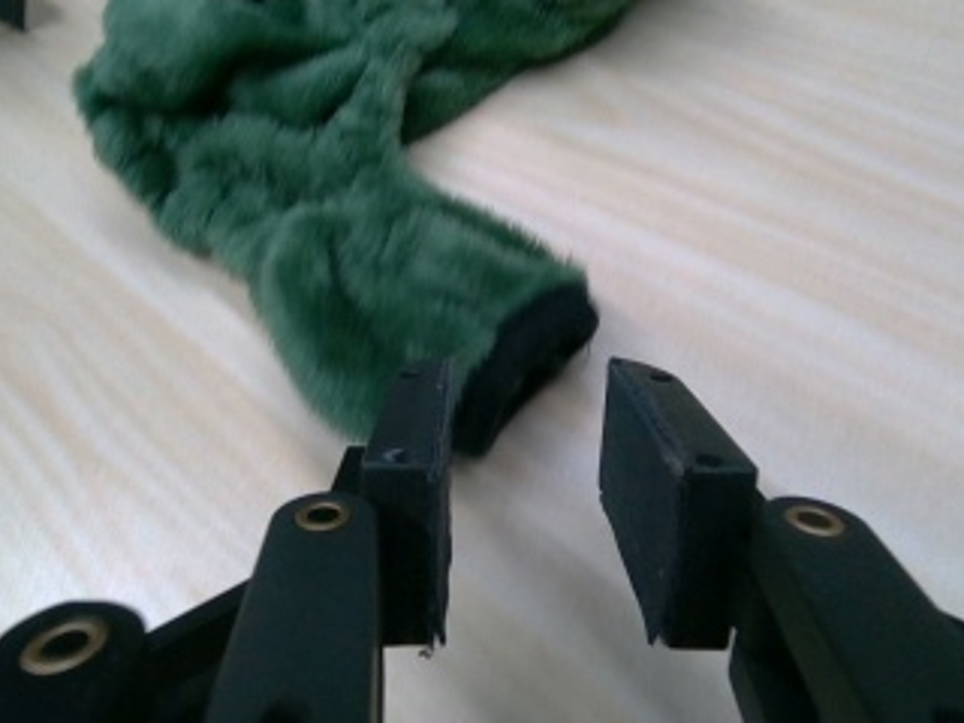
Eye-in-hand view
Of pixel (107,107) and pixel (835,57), pixel (835,57) is lower.
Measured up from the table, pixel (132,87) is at 4.1 cm.
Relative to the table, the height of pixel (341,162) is 1.9 cm.
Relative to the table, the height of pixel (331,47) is 2.9 cm.
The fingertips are 3.7 cm off the table.
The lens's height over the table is 13.7 cm.
